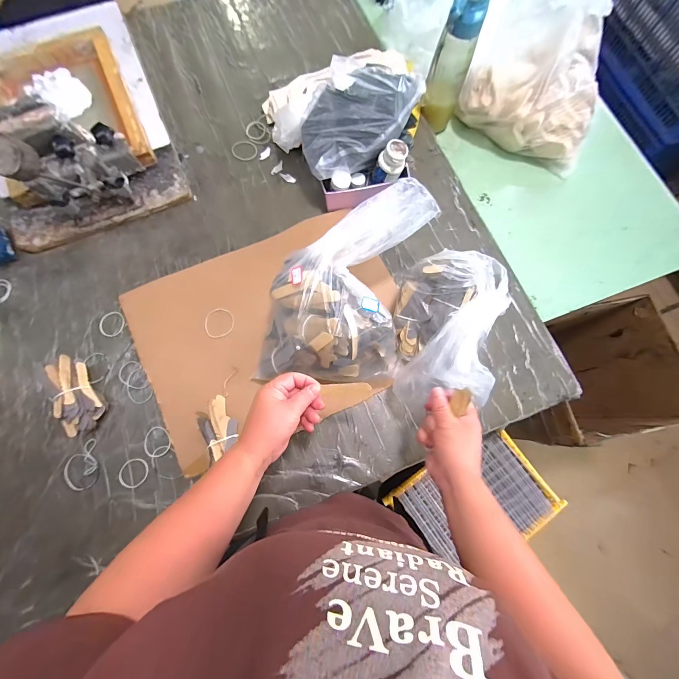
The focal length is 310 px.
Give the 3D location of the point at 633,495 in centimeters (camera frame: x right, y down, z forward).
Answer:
(120.3, 63.8, 127.8)

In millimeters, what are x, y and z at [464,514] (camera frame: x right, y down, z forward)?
(136, 191, 341)

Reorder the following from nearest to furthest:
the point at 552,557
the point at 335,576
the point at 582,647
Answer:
the point at 335,576
the point at 582,647
the point at 552,557

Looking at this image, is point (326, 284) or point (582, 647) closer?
point (582, 647)

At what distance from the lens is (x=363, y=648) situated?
0.625 feet

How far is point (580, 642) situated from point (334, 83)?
766 millimetres

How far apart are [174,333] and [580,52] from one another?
0.994 m

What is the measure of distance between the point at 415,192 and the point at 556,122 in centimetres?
43.8

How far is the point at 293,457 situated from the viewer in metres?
0.532

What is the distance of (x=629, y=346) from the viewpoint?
0.817m

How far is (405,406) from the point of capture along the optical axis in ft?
1.810

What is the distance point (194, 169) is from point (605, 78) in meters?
1.643

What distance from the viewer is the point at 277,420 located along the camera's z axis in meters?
0.372

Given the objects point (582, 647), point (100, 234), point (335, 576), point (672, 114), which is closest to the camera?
point (335, 576)

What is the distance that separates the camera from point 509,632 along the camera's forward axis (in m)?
0.212

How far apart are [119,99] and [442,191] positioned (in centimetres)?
69.5

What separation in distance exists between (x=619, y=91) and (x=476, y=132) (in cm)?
105.8

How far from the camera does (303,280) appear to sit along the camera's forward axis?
46.3cm

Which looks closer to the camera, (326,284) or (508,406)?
(326,284)

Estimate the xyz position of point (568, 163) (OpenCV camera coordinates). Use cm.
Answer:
(50.5, -38.7, 68.9)

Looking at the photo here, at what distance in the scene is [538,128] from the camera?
65.5 centimetres

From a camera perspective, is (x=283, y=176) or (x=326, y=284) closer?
(x=326, y=284)

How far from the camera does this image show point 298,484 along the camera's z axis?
1.698 ft
